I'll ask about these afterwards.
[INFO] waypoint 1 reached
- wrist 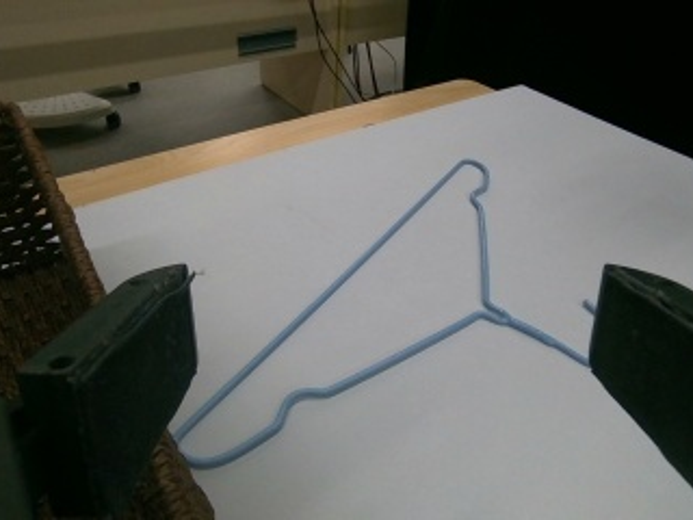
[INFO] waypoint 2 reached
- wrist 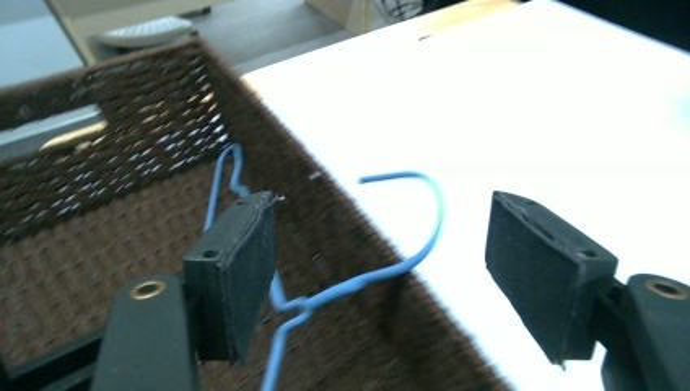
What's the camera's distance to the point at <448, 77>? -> 458 mm.
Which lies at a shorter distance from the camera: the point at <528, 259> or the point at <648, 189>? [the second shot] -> The point at <528, 259>.
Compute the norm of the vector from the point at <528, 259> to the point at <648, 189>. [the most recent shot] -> 353 mm.
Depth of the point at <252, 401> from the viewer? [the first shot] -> 271 mm.
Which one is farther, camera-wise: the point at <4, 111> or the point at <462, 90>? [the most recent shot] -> The point at <462, 90>.
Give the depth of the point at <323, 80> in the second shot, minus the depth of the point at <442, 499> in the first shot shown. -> 220 mm.
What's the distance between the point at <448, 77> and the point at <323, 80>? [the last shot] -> 163 mm.
